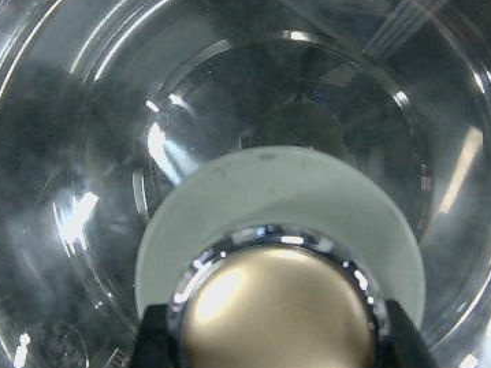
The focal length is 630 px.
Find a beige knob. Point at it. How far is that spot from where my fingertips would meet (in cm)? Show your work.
Where the fingertips would meet: at (271, 337), depth ≈ 16.0 cm
Beige knob: at (276, 330), depth ≈ 13.9 cm
Ahead = object depth - fingertip depth = 13.9 - 16.0 = -2.1 cm
Right of the fingertips ≈ 0.0 cm
Down from the fingertips ≈ -0.9 cm
Straight-line distance = √(ahead² + right² + down²) = √((-2.1)² + 0.0² + (-0.9)²) = 2.3 cm
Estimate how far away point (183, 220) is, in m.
0.166
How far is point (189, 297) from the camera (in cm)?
14.2
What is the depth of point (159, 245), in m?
0.169
